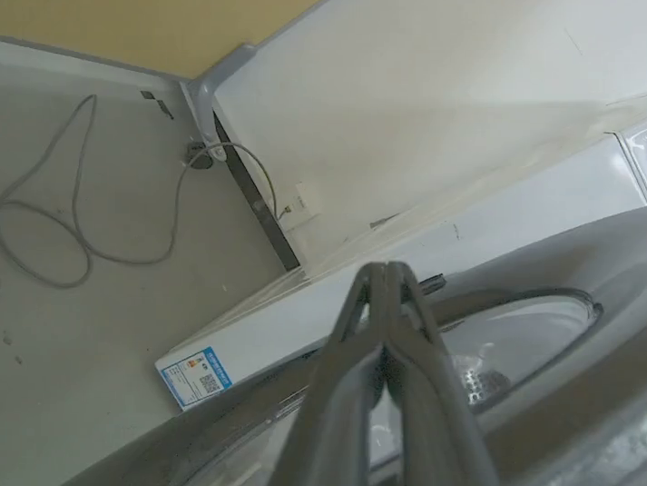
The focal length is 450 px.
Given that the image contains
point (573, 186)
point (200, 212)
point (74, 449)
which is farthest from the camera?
point (200, 212)

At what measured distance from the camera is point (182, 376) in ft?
2.43

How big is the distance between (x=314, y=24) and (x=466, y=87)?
410 millimetres

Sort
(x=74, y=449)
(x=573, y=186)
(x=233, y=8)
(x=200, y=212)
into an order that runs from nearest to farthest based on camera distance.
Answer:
(x=573, y=186), (x=74, y=449), (x=233, y=8), (x=200, y=212)

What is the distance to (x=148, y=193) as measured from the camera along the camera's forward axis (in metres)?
0.93

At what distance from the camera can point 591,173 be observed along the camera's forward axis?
43.8 centimetres

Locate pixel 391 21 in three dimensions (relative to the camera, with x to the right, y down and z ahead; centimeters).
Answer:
(15.6, -51.2, 101.5)

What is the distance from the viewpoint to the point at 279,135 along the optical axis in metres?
1.20

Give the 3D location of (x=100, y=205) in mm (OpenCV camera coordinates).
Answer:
(-383, -64, 834)

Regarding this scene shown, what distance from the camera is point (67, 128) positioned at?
0.85 metres

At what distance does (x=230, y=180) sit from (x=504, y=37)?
2.380 feet

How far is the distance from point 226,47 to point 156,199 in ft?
1.15

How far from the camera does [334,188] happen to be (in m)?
1.15

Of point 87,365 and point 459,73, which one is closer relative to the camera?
point 87,365

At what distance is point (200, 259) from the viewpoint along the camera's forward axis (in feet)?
3.16

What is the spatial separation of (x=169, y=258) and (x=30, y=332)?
282 millimetres

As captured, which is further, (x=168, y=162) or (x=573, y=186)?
(x=168, y=162)

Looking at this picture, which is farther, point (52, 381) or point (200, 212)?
point (200, 212)

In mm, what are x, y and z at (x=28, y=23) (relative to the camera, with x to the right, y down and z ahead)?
(-438, -329, 722)

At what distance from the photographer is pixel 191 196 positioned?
3.350ft

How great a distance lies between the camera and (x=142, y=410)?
718 mm

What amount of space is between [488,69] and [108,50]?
747 millimetres

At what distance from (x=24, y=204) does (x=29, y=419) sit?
1.032ft
